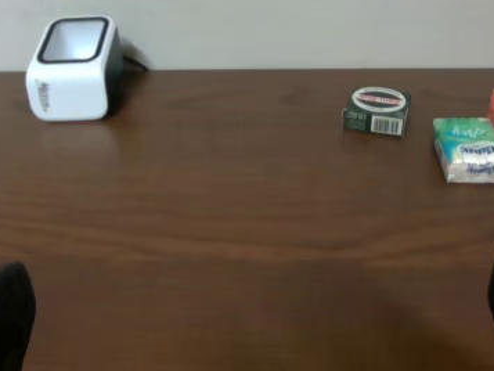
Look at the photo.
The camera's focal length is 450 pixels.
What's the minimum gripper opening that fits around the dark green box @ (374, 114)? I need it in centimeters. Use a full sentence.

To grasp the dark green box @ (374, 114), the gripper must open about 6.2 centimeters.

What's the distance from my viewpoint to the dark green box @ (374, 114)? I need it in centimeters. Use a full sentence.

From the look of it, the dark green box @ (374, 114) is 45.4 centimeters from the camera.

